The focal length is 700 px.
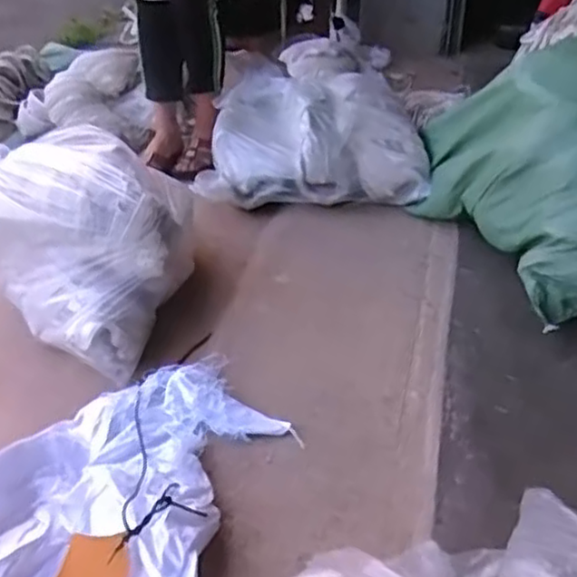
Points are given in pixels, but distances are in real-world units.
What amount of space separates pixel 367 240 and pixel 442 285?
9.87 inches

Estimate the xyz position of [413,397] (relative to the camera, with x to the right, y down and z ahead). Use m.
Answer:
(0.201, 0.176, 1.127)

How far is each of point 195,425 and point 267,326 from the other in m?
0.280

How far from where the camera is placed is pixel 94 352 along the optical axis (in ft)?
3.905

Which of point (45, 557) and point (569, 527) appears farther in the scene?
point (45, 557)

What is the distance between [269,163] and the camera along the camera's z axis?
5.322 feet

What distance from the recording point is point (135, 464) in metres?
1.014

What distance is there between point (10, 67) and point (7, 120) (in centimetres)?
18.9

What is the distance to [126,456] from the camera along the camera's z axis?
1029 millimetres

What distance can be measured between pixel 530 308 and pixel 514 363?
0.492 feet

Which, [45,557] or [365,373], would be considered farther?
[365,373]

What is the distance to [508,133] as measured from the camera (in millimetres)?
1289

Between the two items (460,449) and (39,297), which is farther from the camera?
(39,297)

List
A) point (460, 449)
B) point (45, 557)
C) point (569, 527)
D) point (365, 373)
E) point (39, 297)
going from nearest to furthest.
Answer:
point (569, 527) → point (45, 557) → point (460, 449) → point (365, 373) → point (39, 297)

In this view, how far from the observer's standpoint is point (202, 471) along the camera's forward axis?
97.7 centimetres

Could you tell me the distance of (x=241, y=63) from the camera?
6.259 feet

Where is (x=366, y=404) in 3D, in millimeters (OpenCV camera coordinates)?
(124, 185, 1118)

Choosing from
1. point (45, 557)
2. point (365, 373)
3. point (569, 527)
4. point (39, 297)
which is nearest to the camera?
point (569, 527)

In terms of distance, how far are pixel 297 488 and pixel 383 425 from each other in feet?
0.580

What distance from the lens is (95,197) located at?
4.001 ft

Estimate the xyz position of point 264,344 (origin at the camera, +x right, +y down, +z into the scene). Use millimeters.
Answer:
(-43, 100, 1248)

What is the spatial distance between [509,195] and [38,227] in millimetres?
851

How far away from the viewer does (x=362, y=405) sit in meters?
1.114
